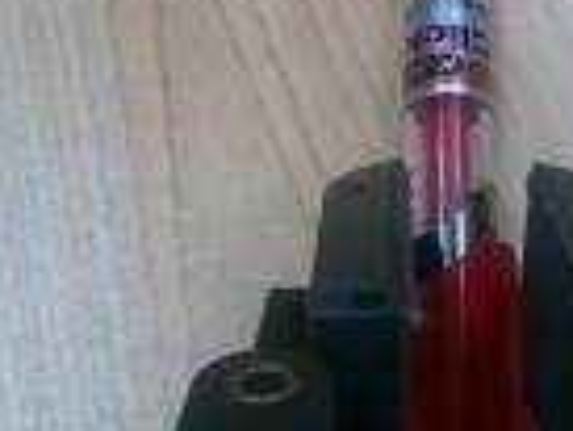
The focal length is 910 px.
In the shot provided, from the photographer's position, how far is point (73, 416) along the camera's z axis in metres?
0.111

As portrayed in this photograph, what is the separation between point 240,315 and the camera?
0.113 metres

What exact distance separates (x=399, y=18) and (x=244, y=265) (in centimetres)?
4.2

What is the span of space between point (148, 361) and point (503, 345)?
4.4cm

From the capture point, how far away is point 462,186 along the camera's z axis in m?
0.097

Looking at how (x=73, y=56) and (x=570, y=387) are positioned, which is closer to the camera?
(x=570, y=387)

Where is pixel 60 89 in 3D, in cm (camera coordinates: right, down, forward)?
(-3.0, -1.7, 12.7)

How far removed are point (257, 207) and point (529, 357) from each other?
1.70 inches

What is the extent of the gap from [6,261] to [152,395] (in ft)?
0.085

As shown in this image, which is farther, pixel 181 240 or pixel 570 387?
pixel 181 240

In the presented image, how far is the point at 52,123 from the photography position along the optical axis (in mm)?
125

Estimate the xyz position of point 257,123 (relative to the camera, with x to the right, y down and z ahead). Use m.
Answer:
(-0.004, -0.012, 0.123)

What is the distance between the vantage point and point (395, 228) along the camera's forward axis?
8.4 centimetres

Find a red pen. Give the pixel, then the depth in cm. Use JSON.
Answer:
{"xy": [445, 18], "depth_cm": 10.2}

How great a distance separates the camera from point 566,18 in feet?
0.415

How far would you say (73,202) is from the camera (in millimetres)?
121

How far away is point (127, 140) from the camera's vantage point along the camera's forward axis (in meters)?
0.124
